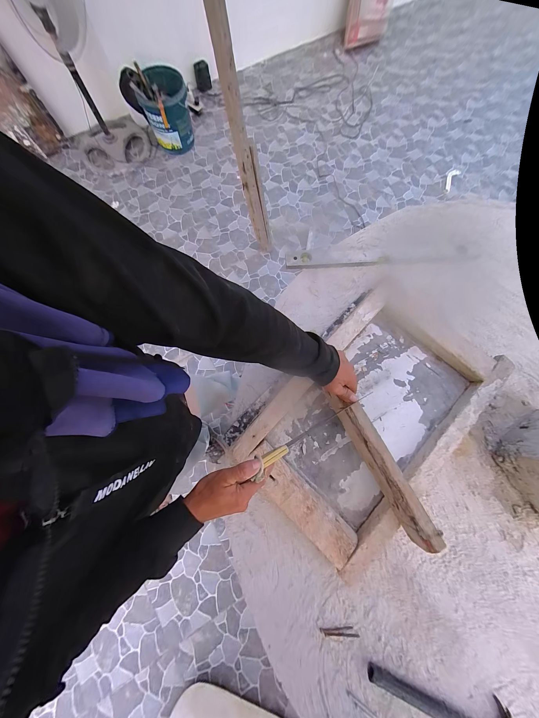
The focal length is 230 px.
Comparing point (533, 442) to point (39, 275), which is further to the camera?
point (533, 442)

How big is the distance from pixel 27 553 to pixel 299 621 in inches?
24.54

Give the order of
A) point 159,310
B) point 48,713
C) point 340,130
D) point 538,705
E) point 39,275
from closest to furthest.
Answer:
1. point 39,275
2. point 159,310
3. point 538,705
4. point 48,713
5. point 340,130

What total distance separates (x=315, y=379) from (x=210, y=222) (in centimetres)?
158.3

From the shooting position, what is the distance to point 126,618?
110.2 centimetres

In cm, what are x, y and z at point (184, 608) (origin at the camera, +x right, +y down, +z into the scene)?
(-40.6, 118.9, 111.8)

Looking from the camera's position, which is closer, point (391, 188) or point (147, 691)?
point (147, 691)

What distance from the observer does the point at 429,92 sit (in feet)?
5.838

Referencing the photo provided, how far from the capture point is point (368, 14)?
1.503 metres

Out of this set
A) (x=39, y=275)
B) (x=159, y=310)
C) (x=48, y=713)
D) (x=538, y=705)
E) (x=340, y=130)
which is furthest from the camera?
(x=340, y=130)

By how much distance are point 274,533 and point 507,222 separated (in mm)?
1141

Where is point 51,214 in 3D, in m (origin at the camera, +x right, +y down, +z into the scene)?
(-0.120, -0.080, 0.130)

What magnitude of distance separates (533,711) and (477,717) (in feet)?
0.429

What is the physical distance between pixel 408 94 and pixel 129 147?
2109 mm

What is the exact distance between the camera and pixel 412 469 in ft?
1.794

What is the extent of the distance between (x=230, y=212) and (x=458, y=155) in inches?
65.74

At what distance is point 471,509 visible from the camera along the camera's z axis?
567mm

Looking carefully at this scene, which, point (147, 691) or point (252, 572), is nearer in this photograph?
point (252, 572)

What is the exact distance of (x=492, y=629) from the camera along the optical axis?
0.520 metres

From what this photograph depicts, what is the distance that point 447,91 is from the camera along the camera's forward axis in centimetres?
174.1

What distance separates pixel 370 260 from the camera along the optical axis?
71.3cm

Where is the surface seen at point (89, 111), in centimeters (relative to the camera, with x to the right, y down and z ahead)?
(-120.6, -165.6, 157.1)

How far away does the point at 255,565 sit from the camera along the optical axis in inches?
21.42
